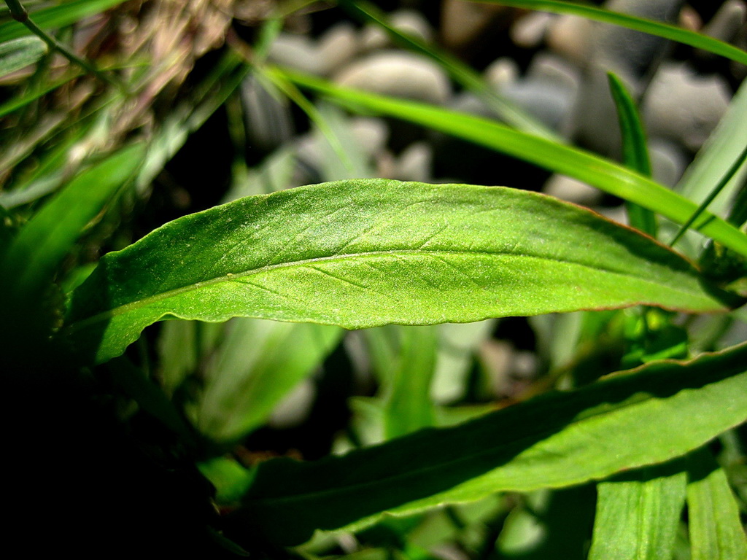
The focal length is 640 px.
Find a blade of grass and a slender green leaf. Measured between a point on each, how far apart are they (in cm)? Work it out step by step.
Blade of grass: at (632, 151), depth: about 10.4 cm
Slender green leaf: at (378, 265), depth: about 7.9 cm
Offset across the image: about 4.6 cm
Depth offset = 10.4 - 7.9 = 2.5 cm
Distance = sqrt(offset across the image^2 + depth offset^2) = sqrt(4.6^2 + 2.5^2) = 5.2 cm
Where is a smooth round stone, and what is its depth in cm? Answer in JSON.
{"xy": [398, 76], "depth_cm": 18.1}
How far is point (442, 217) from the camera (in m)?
0.080
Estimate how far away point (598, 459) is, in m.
0.089
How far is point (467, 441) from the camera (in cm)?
9.3
